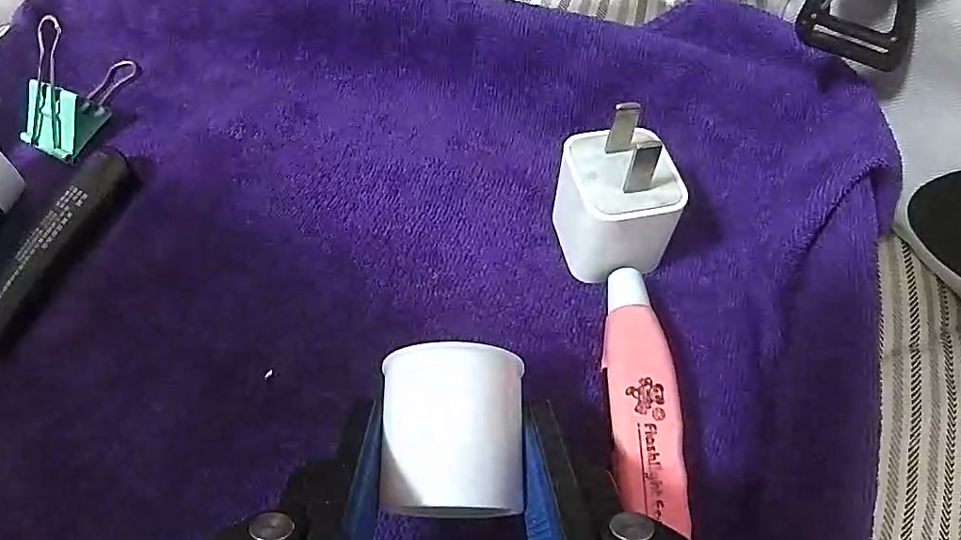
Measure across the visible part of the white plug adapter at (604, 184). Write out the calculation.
Physical span: about 3.9 cm
Opposite edges: (578, 133), (650, 271)
Span in the image = sqrt((650 - 578)^2 + (271 - 133)^2) = 156 px
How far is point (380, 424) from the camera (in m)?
0.111
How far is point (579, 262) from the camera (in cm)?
14.2
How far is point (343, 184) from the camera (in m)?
0.166
